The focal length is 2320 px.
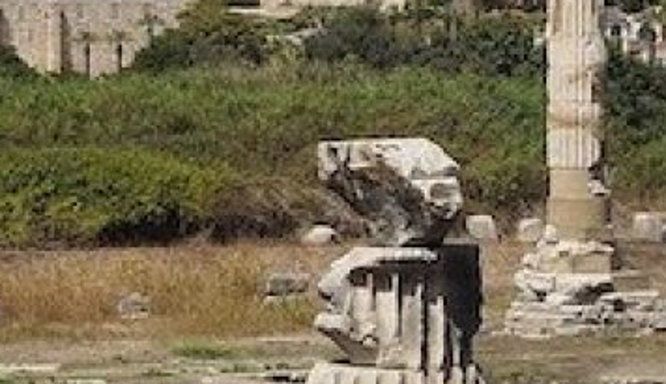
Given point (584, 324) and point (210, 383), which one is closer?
point (210, 383)

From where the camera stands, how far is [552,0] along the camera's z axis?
3135cm

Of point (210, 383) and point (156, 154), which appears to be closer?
point (210, 383)

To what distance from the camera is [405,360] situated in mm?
8202

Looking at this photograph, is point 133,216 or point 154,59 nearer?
point 133,216

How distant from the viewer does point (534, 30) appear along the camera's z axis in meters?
72.8

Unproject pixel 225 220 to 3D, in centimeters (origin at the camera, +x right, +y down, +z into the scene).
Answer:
(-184, 48, 4008)

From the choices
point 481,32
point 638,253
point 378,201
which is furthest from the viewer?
point 481,32

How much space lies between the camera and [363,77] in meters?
54.4

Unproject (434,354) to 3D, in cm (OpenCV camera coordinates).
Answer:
(36, 58, 826)

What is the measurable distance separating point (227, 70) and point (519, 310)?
26394 mm

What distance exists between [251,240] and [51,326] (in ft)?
31.4

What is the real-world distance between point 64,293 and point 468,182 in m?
12.8

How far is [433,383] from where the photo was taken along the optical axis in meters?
8.20

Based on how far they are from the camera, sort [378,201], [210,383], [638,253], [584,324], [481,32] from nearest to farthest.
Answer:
[378,201]
[210,383]
[584,324]
[638,253]
[481,32]

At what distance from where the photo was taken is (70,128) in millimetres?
46386

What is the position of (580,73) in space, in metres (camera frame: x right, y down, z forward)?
(3.35, -1.60, 31.25)

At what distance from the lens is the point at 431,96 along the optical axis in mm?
49731

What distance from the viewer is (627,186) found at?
4497 cm

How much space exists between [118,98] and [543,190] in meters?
10.3

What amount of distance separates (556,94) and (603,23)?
4.50ft

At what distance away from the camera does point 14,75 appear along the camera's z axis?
58.7 meters

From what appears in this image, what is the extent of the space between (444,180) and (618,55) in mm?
44786
